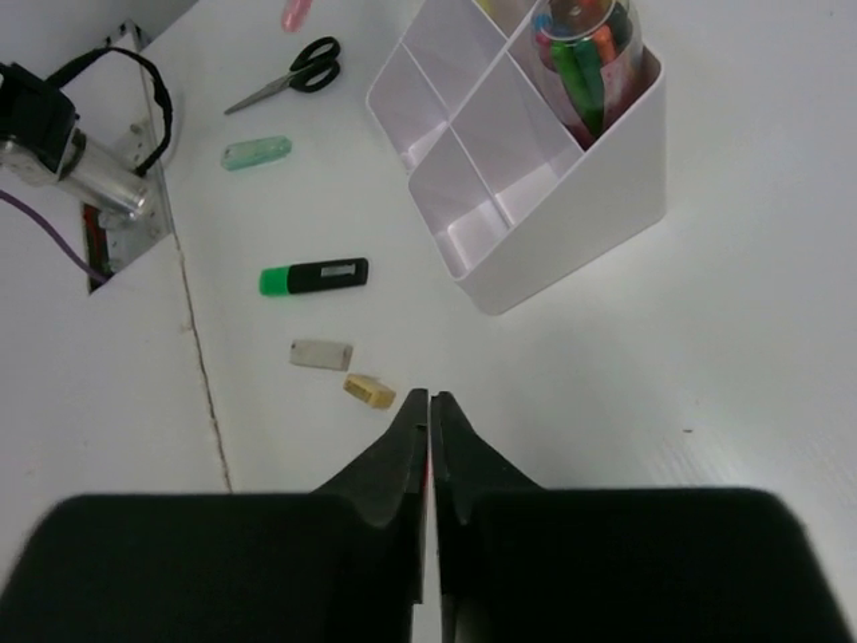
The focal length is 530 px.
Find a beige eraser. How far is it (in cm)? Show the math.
Location: (364, 387)
Edge pixels: (347, 376), (390, 404)
Size in pixels = √((390 − 347)² + (404 − 376)²) = 51 px
Real size ≈ 3.8 cm
Distance = focal length × real size ÷ size in pixels = 530 × 3.8 ÷ 51 = 39.5 cm
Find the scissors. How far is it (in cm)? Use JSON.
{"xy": [314, 70], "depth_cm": 54.8}
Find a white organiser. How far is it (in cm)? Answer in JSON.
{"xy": [567, 193], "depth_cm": 28.5}
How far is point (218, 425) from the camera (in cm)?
45.6
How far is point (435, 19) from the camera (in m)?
0.377
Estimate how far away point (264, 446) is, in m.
0.429
